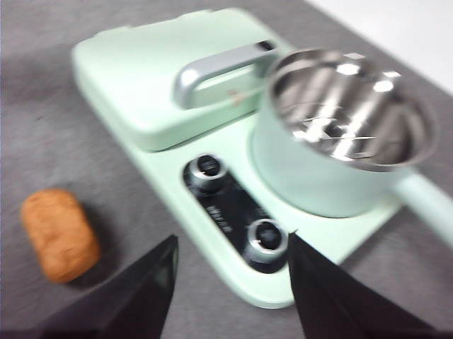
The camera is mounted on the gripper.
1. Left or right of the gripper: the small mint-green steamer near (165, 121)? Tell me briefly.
My answer: left.
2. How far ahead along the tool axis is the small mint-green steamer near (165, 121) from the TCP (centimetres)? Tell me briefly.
20.2 cm in the pointing direction.
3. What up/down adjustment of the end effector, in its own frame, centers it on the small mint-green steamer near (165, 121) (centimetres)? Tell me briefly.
The small mint-green steamer near (165, 121) is 0.2 cm up.
